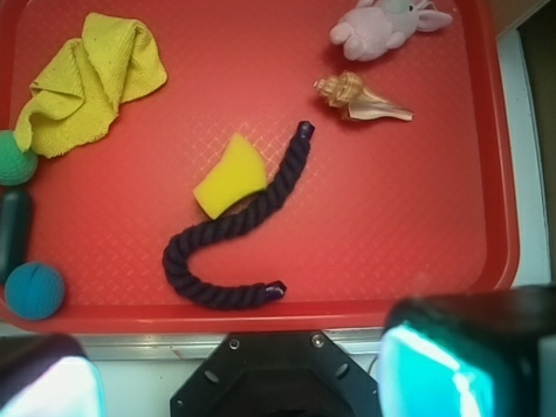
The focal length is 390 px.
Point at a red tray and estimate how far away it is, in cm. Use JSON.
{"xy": [399, 209], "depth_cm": 28.1}
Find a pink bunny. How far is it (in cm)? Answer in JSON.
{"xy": [376, 27], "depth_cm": 26.7}
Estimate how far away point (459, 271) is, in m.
0.28
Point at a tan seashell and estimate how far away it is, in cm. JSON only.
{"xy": [345, 91], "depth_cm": 26.8}
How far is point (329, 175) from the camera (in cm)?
28.2
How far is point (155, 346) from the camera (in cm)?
27.4
